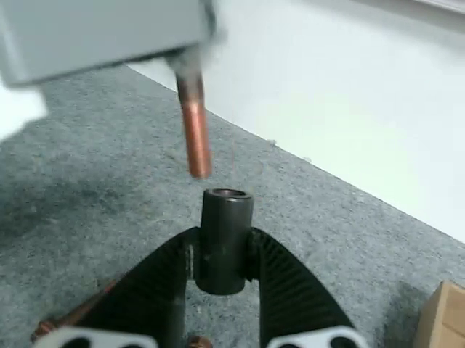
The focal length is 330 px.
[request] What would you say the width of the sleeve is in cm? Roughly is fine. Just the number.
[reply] 2
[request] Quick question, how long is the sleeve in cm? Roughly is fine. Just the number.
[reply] 4
